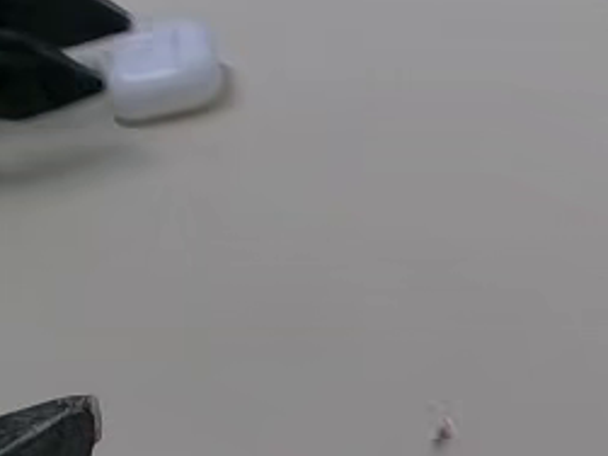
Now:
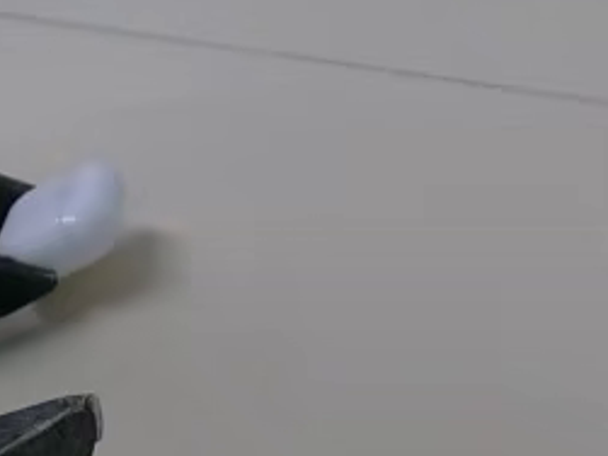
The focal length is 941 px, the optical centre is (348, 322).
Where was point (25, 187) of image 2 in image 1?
[115, 16]
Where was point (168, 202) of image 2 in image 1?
[243, 60]
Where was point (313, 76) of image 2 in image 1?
out of view
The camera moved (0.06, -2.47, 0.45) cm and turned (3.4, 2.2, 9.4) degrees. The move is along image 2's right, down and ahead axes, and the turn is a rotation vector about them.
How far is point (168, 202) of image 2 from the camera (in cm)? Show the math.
Same point in image 1: (243, 60)
Lens distortion: small
With the camera's turn undone = (243, 60) rotated by (-3.4, -2.2, -9.4) degrees = (172, 141)
Shift in y = 141 - 202 = -61 px
Pixels from centre = 141 - 322 = -181 px
Depth = (focal length · move down - pixels from centre · move ahead) / shift = (941 · (-2.47) - (-181) · 0.45) / (-61) = (-2324.27 - (-81.45)) / (-61) = -2242.82 / (-61) = 36.8 cm
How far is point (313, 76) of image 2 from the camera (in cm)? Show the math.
Same point in image 1: out of view, so can't triangulate
Depth ≈ 42.9 cm
